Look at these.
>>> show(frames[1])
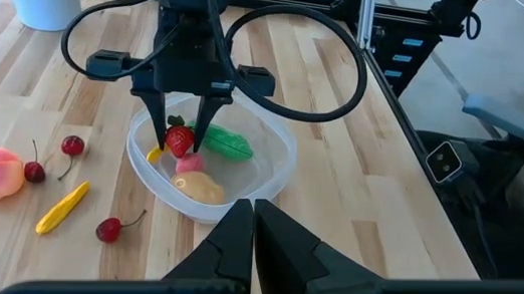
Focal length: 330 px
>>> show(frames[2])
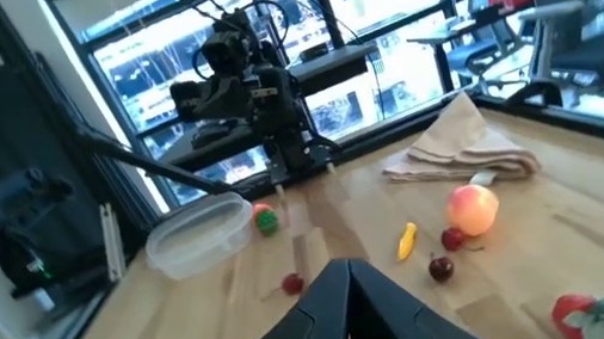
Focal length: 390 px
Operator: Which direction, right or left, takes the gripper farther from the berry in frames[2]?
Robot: left
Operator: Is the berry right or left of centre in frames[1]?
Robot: left
